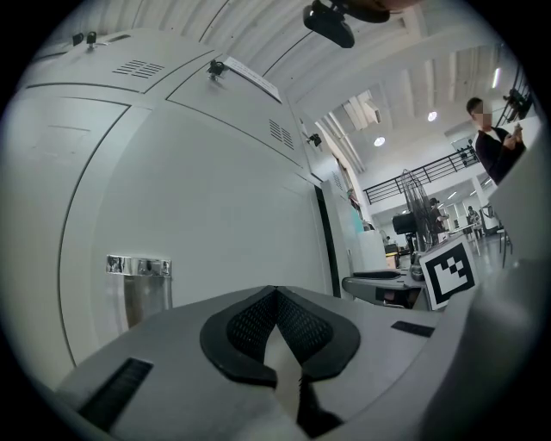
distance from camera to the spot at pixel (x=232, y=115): 16 cm
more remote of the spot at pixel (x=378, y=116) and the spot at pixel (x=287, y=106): the spot at pixel (x=378, y=116)
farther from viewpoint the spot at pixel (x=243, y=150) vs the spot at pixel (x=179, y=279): the spot at pixel (x=243, y=150)
